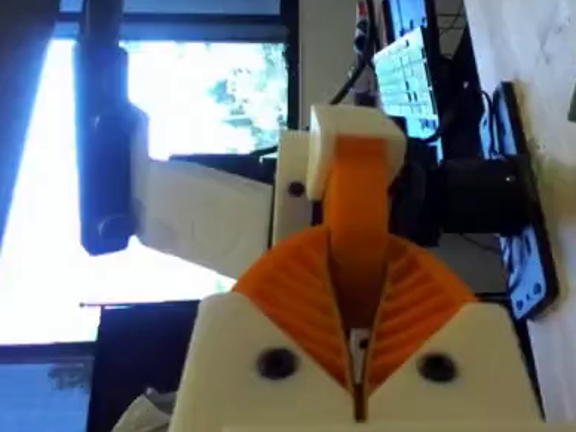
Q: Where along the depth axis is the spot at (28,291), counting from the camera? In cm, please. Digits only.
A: 265.9
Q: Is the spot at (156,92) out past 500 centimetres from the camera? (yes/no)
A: No
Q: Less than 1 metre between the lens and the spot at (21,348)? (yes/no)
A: No
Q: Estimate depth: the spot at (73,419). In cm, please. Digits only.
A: 239.0
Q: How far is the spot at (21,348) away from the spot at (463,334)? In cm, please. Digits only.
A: 270.6
